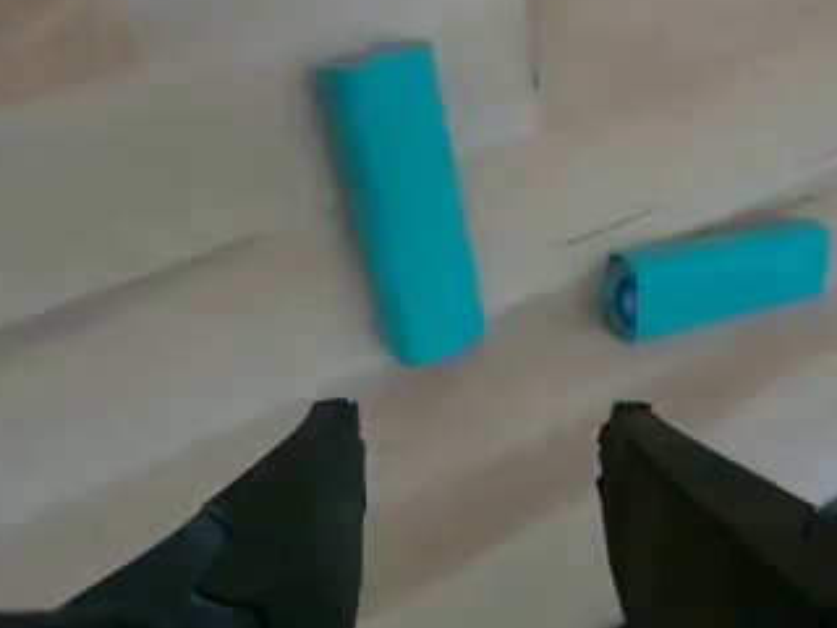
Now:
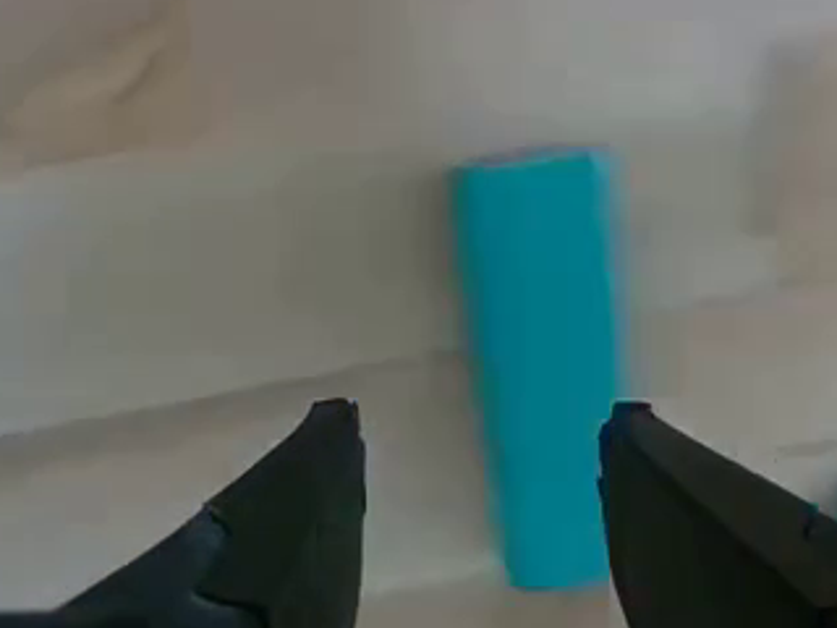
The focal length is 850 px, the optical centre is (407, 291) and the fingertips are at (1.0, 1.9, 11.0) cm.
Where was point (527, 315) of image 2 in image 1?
[391, 173]
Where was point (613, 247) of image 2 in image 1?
[446, 116]
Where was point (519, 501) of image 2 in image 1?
[403, 305]
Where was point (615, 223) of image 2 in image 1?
[437, 96]
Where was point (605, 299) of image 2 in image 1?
[443, 153]
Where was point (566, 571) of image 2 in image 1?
[441, 353]
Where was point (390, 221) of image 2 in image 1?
[274, 113]
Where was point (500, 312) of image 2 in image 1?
[373, 173]
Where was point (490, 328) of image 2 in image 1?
[366, 186]
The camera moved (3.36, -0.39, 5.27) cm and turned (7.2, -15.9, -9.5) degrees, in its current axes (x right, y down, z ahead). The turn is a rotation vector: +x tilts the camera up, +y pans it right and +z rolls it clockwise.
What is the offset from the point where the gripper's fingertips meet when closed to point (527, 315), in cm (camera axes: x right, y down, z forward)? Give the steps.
Match in image 1: (391, 173)
Lens distortion: small
Without the rotation = (391, 173) rotated by (-7.2, 15.9, 9.5) degrees = (642, 297)
Shift in x = 642 - 527 = 115 px
Pixels from centre = 642 - 407 = 235 px
Depth = (focal length * move right - pixels from centre * move ahead) / shift = (850 * 3.36 - 235 * 5.27) / 115 = (2856 - 1238.45) / 115 = 1617.55 / 115 = 14.1 cm
Right of the camera = (x - centre x) * depth / focal length = (527 - 407) * 14.1 / 850 = 2.0 cm
Down from the camera = (y - centre y) * depth / focal length = (315 - 291) * 14.1 / 850 = 0.4 cm
Offset = (right, down, depth) - fingertips = (2.0, 0.4, 14.1) - (1.0, 1.9, 11.0) = (1.0, -1.5, 3.1) cm
If I closed now, would that point be between the fingertips? no
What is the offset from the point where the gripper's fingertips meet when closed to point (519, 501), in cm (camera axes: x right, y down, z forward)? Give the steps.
Match in image 1: (403, 305)
Lens distortion: small
Without the rotation = (403, 305) rotated by (-7.2, 15.9, 9.5) degrees = (634, 435)
Shift in x = 634 - 519 = 115 px
Pixels from centre = 634 - 407 = 227 px
Depth = (focal length * move right - pixels from centre * move ahead) / shift = (850 * 3.36 - 227 * 5.27) / 115 = (2856 - 1196.29) / 115 = 1659.71 / 115 = 14.4 cm
Right of the camera = (x - centre x) * depth / focal length = (519 - 407) * 14.4 / 850 = 1.9 cm
Down from the camera = (y - centre y) * depth / focal length = (501 - 291) * 14.4 / 850 = 3.6 cm
Offset = (right, down, depth) - fingertips = (1.9, 3.6, 14.4) - (1.0, 1.9, 11.0) = (0.9, 1.7, 3.4) cm
If I closed now, would that point be between the fingertips? no
